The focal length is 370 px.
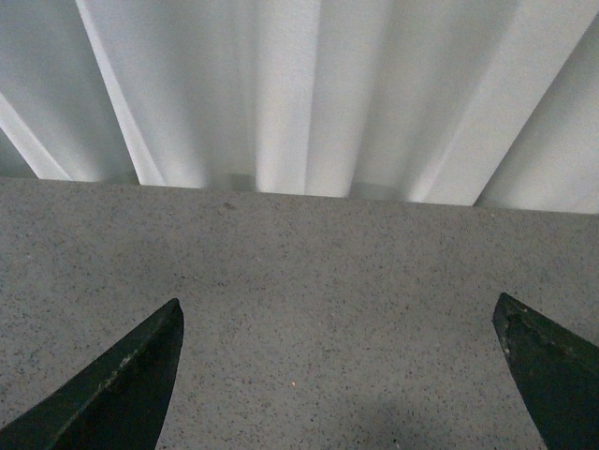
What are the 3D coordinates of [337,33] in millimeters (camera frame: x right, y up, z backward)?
(32, 162, -305)

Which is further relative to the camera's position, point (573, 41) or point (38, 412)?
point (573, 41)

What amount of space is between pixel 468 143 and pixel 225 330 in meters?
0.312

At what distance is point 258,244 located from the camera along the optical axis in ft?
1.413

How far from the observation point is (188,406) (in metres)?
0.316

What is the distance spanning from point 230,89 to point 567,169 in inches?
15.25

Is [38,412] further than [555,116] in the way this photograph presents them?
No

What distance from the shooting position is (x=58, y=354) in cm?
33.5

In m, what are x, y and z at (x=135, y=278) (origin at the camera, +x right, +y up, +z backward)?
(-0.172, -0.051, -0.390)

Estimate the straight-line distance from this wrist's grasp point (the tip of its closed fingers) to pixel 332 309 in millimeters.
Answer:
289

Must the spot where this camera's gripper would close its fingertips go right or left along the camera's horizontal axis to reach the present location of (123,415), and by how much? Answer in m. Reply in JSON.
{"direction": "left", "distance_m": 0.042}

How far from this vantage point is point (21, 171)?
48.9 cm

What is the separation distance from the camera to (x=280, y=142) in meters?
0.405

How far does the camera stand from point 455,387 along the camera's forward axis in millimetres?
340

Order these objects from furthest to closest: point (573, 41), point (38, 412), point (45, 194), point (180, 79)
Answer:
point (45, 194)
point (180, 79)
point (573, 41)
point (38, 412)

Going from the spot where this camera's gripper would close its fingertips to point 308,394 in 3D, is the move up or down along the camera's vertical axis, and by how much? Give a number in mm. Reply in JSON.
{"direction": "down", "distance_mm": 123}

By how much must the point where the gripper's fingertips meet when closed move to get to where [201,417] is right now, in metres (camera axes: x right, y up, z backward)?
(-0.090, -0.135, -0.209)

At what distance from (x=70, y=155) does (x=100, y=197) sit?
2.28 inches

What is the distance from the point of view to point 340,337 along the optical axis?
365mm

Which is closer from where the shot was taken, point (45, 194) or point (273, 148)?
point (273, 148)

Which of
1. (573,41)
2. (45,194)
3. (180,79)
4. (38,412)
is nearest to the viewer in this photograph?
(38,412)

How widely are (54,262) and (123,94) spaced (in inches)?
7.68

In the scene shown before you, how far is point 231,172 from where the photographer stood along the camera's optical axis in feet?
1.600

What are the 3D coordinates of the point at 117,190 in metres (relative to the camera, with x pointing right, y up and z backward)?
(-0.229, 0.050, -0.469)

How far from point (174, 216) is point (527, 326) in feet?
1.372

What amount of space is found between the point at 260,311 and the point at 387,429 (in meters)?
0.156

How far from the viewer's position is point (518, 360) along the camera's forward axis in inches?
3.45
